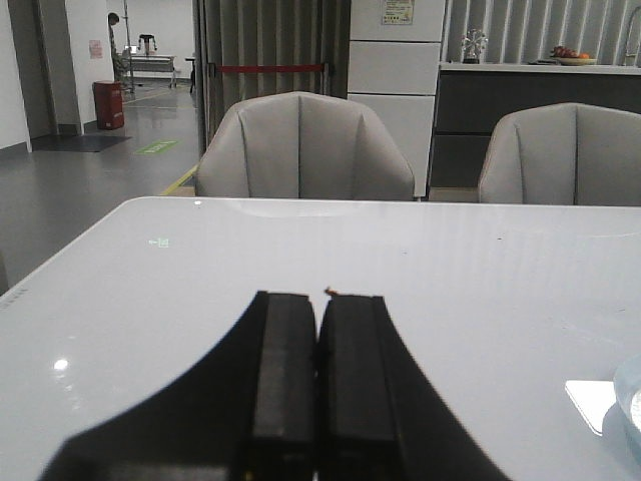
**Is the gap between the camera and point (246, 334) smaller than 200mm? Return JSON.**
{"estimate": true}

**What's the camera depth reading for point (319, 380) (mm)? Return JSON.**
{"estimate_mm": 88}

**Tell me the distance from the viewpoint to point (347, 164). Report lengths in mm. Return JSON.**
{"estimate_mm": 1156}

